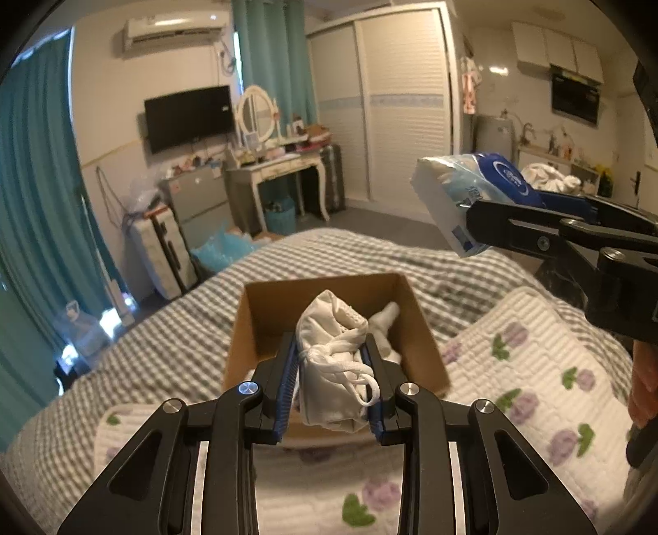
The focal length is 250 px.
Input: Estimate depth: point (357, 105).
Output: The z-distance from the camera to point (357, 105) is 1.97 m.
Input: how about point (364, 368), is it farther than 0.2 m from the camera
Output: no
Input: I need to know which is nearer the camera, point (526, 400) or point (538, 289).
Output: Looking at point (526, 400) and point (538, 289), what sits nearer the lens is point (526, 400).
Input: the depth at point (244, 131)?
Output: Point (244, 131) lies at roughly 1.79 m from the camera.
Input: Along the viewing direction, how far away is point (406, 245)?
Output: From the lens, point (406, 245) is about 1.90 m away.
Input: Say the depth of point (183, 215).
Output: Along the camera's viewing axis, point (183, 215) is 1.39 m out.
